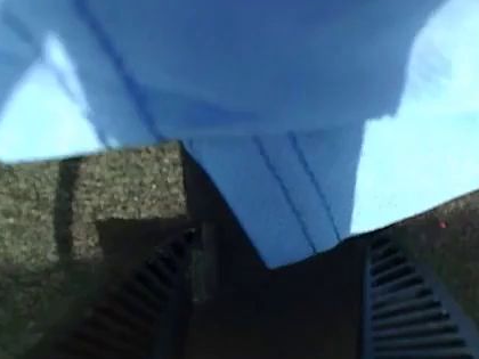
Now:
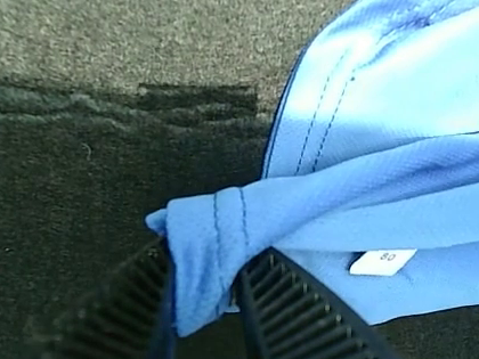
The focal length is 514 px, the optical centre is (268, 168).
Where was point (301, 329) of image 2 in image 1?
on the gripper
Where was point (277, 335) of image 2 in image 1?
on the gripper
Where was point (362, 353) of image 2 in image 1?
on the gripper
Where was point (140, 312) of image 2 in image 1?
on the gripper
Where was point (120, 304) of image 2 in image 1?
on the gripper
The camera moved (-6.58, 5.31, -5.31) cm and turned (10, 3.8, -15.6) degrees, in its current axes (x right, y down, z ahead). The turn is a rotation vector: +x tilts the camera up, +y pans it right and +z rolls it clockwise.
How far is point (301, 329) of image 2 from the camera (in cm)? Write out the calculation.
Same point in image 1: it moves with the camera, so can't triangulate
Depth by eye ≈ 9.6 cm
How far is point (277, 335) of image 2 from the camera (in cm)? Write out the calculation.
Same point in image 1: it moves with the camera, so can't triangulate
Depth by eye ≈ 9.6 cm
